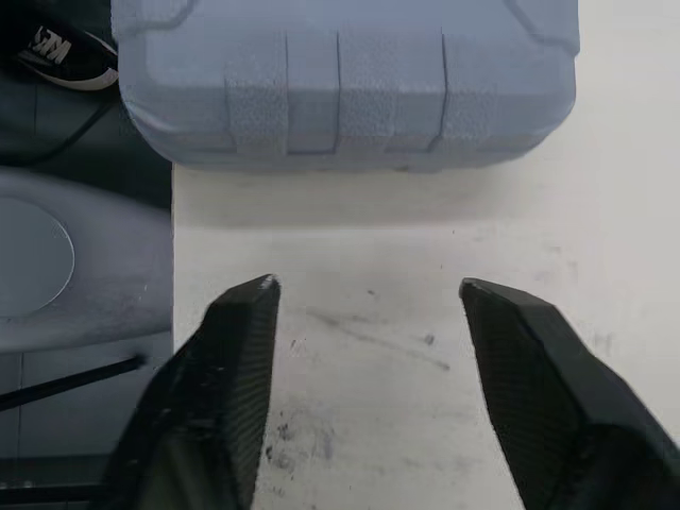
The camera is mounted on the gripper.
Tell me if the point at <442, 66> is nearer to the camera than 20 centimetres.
Yes.
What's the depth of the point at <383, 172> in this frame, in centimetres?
13.9 centimetres.
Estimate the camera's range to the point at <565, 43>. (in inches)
4.7 inches.
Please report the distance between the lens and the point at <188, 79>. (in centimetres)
11.0 centimetres.
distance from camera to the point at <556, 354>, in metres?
0.064 metres.
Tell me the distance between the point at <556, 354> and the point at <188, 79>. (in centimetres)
10.7 centimetres.
